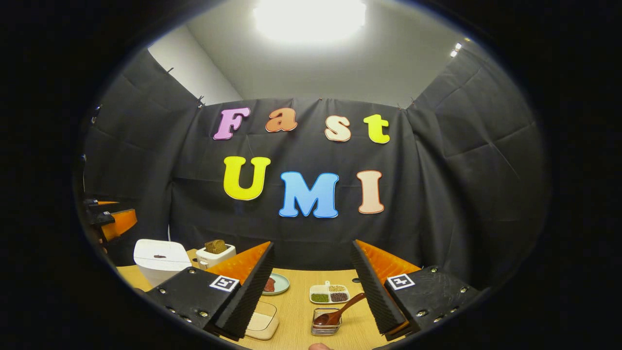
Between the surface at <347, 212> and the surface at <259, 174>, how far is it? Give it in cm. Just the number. 61.4
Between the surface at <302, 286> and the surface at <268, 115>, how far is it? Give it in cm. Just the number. 123.5
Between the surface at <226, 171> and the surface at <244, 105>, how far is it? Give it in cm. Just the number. 64.4
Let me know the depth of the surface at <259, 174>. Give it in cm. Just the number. 97.3
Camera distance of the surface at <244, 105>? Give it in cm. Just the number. 108.3
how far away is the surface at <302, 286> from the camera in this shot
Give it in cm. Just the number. 53.7
